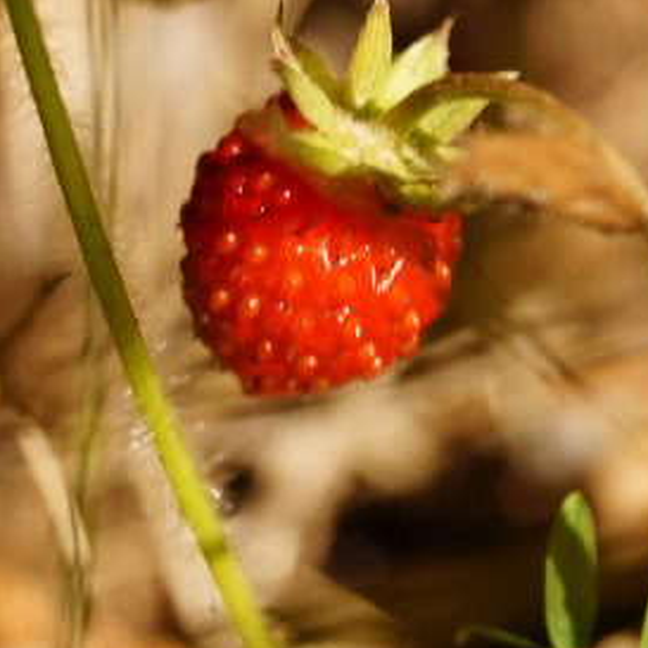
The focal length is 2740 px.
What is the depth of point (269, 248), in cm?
11.8
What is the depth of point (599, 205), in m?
0.093
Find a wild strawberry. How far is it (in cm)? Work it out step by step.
Position in the image: (328, 217)
Opposite edges: (252, 392), (447, 27)
Apparent size = √((447 − 252)² + (392 − 27)²) = 414 px
True size ≈ 1.8 cm
Depth = focal length × true size ÷ apparent size = 2740 × 1.8 ÷ 414 = 11.9 cm
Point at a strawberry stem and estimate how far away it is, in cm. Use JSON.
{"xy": [198, 499], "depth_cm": 12.0}
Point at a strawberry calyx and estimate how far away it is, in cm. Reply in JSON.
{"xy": [373, 110], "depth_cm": 11.7}
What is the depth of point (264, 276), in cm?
11.8
